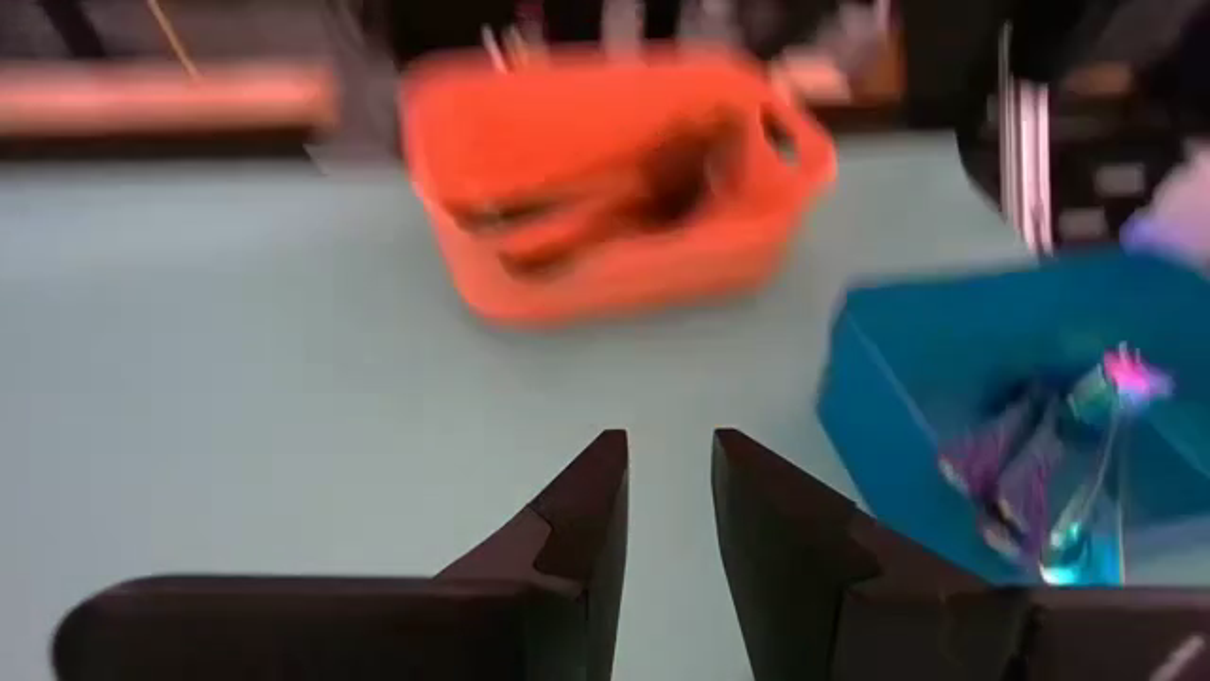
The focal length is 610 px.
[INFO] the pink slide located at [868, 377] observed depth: Not in frame
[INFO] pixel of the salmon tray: [473, 246]
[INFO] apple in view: No
